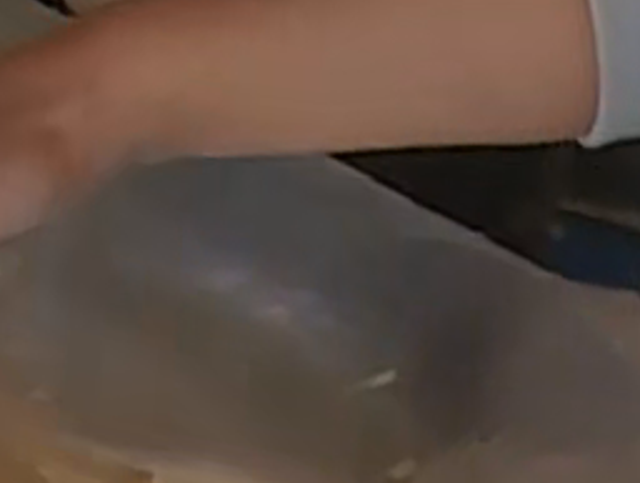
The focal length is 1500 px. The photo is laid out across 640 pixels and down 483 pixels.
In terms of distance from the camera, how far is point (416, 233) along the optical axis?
1.611ft

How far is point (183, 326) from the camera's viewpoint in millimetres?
468

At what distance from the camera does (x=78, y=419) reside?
451 millimetres

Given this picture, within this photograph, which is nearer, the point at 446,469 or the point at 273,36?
the point at 273,36

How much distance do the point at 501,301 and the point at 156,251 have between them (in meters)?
0.112

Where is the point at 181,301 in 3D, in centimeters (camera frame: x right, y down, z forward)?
(-4.3, 1.9, 47.0)

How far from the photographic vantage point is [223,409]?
46.0 centimetres

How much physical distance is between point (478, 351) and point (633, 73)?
10.9 cm

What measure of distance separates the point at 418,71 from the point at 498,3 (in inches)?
1.04

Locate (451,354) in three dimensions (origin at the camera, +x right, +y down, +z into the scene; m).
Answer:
(0.041, 0.035, 0.477)

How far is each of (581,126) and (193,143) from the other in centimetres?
10.9

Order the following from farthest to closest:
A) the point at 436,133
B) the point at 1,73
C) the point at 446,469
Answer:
the point at 446,469 > the point at 436,133 > the point at 1,73

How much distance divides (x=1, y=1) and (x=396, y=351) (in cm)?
17.4

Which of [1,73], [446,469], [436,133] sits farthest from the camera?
[446,469]

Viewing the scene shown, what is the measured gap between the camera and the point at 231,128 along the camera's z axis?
391mm

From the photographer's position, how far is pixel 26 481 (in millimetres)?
444

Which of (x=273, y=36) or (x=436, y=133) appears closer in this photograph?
(x=273, y=36)

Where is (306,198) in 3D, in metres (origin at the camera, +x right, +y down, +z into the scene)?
(-0.004, -0.014, 0.484)

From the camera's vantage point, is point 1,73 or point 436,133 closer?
point 1,73

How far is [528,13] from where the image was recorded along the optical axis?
15.05 inches

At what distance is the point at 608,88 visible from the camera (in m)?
0.415

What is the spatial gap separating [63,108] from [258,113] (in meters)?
0.054

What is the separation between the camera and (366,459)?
460 mm
